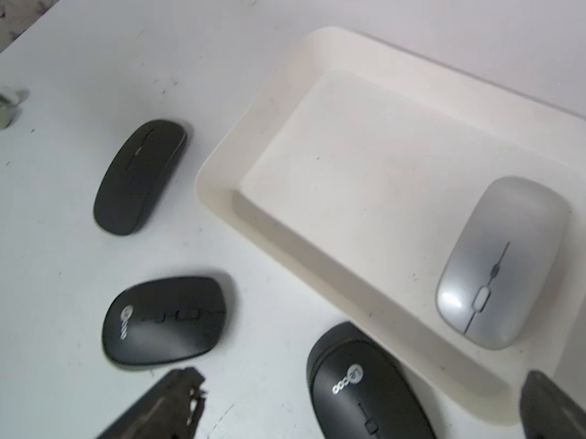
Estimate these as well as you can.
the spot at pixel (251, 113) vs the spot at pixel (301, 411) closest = The spot at pixel (301, 411)
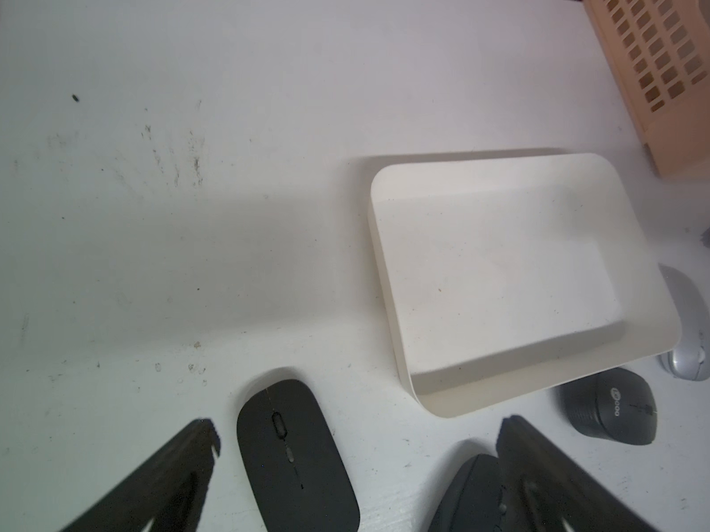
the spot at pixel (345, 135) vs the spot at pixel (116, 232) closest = The spot at pixel (116, 232)
